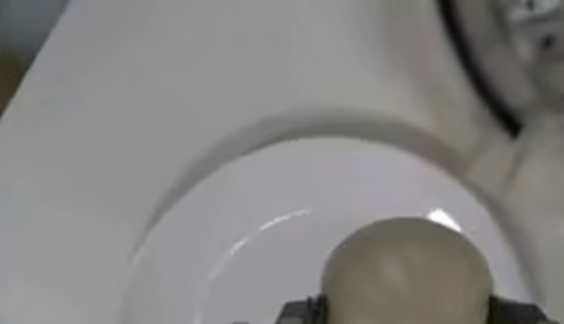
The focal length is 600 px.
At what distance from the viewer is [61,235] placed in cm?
44.9

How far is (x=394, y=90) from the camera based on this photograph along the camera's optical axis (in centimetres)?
45.8

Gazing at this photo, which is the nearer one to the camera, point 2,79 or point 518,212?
point 518,212

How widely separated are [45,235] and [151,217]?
0.072 metres

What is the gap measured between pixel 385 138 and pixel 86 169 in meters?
0.219

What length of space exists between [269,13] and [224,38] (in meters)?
0.039

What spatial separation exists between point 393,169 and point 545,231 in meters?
0.142

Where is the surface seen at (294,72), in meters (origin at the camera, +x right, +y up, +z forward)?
(0.011, 0.068, 0.457)

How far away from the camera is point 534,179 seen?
1.499ft

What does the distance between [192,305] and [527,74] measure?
293 mm

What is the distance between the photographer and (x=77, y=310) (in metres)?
0.447

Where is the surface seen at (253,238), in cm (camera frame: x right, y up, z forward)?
(-1.9, -5.6, 44.4)

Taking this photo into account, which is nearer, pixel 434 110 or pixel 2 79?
pixel 434 110

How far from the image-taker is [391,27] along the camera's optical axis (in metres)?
0.460

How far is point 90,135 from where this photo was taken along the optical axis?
453 mm

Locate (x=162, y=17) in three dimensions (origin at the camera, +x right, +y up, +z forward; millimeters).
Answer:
(-85, 106, 458)

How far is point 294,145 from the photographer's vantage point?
432mm

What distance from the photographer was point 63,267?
0.448m

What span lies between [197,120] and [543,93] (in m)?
0.267

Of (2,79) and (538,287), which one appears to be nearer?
(538,287)

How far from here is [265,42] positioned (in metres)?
0.458
